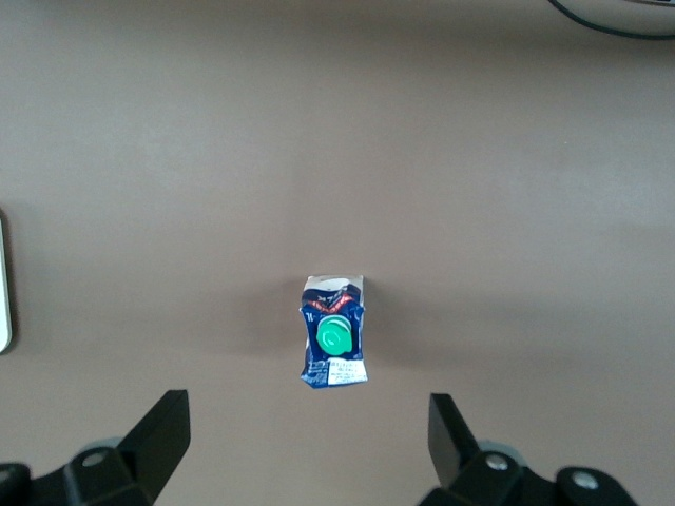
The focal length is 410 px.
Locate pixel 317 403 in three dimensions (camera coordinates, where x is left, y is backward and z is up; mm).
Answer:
(32, -580, -212)

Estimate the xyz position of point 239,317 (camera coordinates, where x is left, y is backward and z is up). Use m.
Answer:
(0.140, -0.569, -0.088)

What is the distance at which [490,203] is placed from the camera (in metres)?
0.545

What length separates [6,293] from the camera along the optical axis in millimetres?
564

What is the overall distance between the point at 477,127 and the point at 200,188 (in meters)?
0.376

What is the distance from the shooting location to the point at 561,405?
57.4 centimetres

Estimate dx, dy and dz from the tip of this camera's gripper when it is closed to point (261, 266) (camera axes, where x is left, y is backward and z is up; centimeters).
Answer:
(9.8, -39.6, 4.4)

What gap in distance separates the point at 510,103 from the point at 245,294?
43.7 centimetres

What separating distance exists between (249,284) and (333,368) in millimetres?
234

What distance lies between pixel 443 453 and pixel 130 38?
0.614m

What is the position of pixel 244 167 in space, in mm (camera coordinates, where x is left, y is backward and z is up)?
(128, -546, 117)

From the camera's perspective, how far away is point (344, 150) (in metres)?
0.541

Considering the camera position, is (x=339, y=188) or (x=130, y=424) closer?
(x=339, y=188)

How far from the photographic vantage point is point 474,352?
56.8 cm

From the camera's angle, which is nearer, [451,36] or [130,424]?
[451,36]

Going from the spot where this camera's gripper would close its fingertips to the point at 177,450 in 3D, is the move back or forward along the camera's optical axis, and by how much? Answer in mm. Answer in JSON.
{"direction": "back", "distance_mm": 23}

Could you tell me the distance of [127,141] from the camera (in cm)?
54.5

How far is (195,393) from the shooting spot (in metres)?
0.582

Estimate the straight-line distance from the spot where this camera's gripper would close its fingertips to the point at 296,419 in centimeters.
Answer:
45.8

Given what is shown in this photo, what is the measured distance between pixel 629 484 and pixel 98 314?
0.797 meters

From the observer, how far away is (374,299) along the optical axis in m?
0.562

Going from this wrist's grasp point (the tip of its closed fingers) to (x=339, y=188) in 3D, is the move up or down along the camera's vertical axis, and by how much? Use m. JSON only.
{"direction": "up", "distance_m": 0.149}

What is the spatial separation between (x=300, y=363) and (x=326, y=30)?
0.448 m

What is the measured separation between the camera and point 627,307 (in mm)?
557
